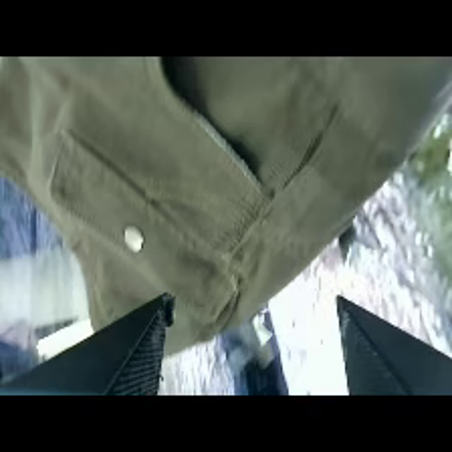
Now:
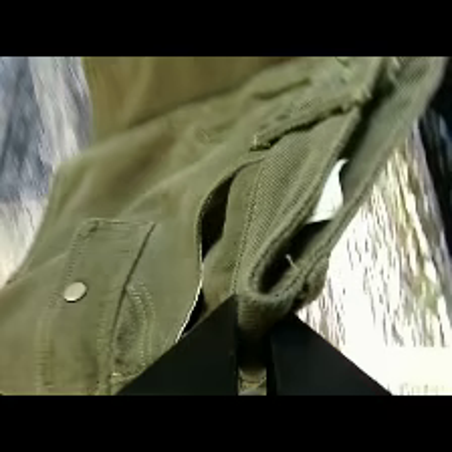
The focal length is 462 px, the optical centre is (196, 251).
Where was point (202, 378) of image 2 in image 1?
on the gripper
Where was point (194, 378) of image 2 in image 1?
on the gripper
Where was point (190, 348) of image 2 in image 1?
on the gripper
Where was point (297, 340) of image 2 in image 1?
on the gripper
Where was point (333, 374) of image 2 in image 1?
on the gripper
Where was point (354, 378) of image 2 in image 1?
on the gripper
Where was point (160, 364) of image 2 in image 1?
on the gripper
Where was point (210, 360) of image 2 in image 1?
on the gripper
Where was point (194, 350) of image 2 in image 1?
on the gripper
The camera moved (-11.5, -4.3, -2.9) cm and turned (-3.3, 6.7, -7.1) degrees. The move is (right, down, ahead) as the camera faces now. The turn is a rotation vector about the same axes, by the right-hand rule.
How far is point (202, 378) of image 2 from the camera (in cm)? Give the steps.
Match in image 1: it moves with the camera, so can't triangulate
Estimated depth ≈ 10.5 cm
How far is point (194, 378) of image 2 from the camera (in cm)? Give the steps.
Match in image 1: it moves with the camera, so can't triangulate
Estimated depth ≈ 10.5 cm
